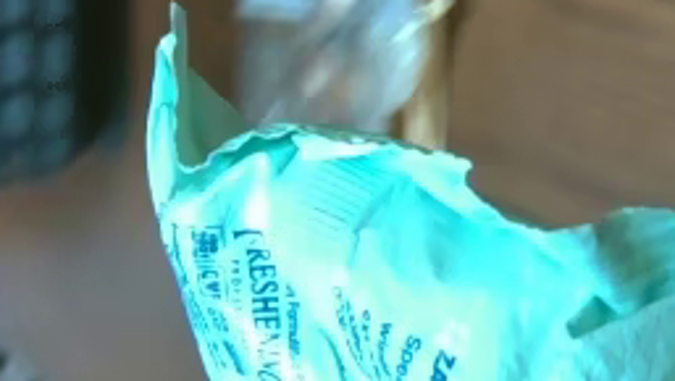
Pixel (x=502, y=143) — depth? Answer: Depth: 34.3 cm.
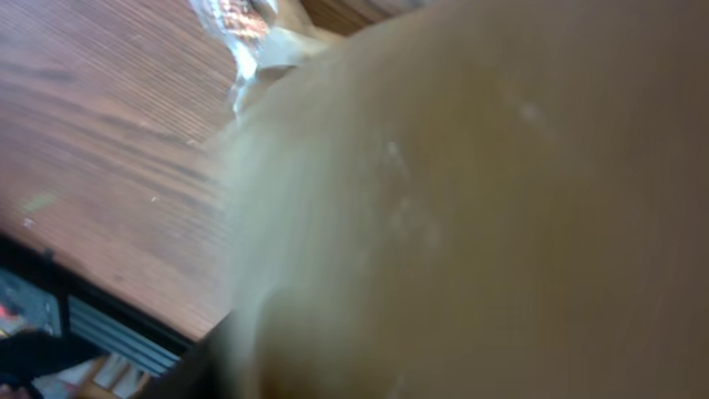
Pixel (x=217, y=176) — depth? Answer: Depth: 22.7 cm.
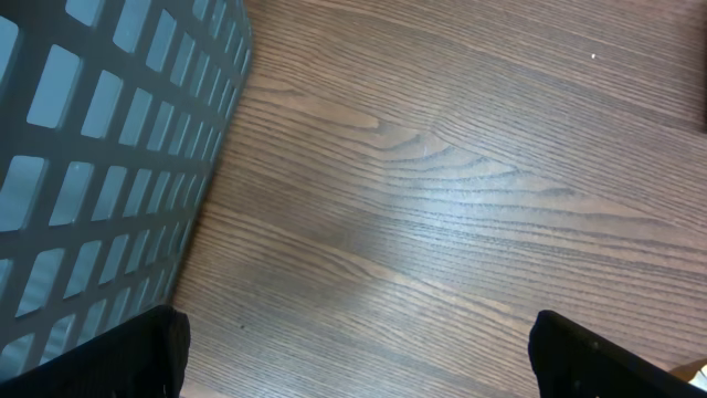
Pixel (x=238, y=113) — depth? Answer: Depth: 32.5 cm.
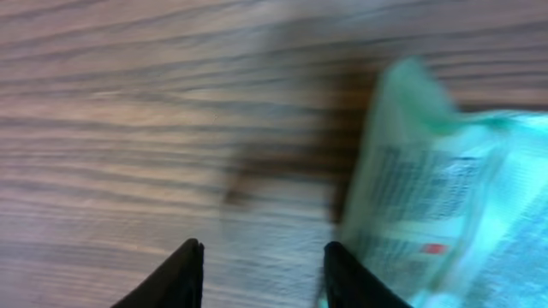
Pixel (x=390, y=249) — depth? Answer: Depth: 10.2 cm.
